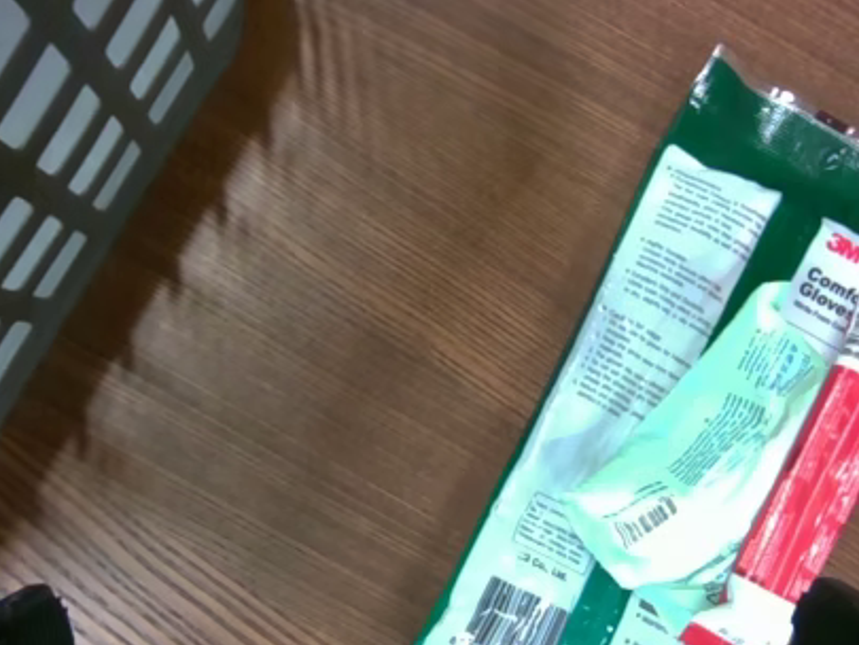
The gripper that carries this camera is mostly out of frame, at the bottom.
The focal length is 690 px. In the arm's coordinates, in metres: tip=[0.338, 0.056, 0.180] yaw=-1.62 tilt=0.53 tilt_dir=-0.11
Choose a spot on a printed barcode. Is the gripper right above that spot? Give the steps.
Printed barcode: at (510, 616)
Spot straight below the gripper: (414, 492)
Error right in the picture ≈ 0.038 m
Error up in the picture ≈ -0.047 m
Picture right, in the arm's axes = (cos(yaw), sin(yaw)) = (cos(-1.62), sin(-1.62)) = (-0.049, -0.999)
Picture up, in the arm's axes = (-sin(yaw), cos(yaw)) = (0.999, -0.049)
Move = error right × picture right + error up × picture up = 0.038 × (-0.049, -0.999) + (-0.047) × (0.999, -0.049) = (-0.049, -0.036) m
Target = tip + move = (0.338, 0.056) + (-0.049, -0.036) = (0.289, 0.020) m
Length of the move = √((-0.049)² + (-0.036)²) = 0.061 m
Lined up (within 0.02 m)? 0.061 ≥ 0.02, so no
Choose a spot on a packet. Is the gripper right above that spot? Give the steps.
Packet: at (684, 421)
Spot straight below the gripper: (414, 492)
Error right in the picture ≈ 0.101 m
Error up in the picture ≈ 0.030 m
Picture right, in the arm's axes = (cos(yaw), sin(yaw)) = (cos(-1.62), sin(-1.62)) = (-0.049, -0.999)
Picture up, in the arm's axes = (-sin(yaw), cos(yaw)) = (0.999, -0.049)
Move = error right × picture right + error up × picture up = 0.101 × (-0.049, -0.999) + 0.030 × (0.999, -0.049) = (0.025, -0.102) m
Target = tip + move = (0.338, 0.056) + (0.025, -0.102) = (0.363, -0.046) m
Length of the move = √(0.025² + (-0.102)²) = 0.105 m
Lined up (within 0.02 m)? 0.105 ≥ 0.02, so no
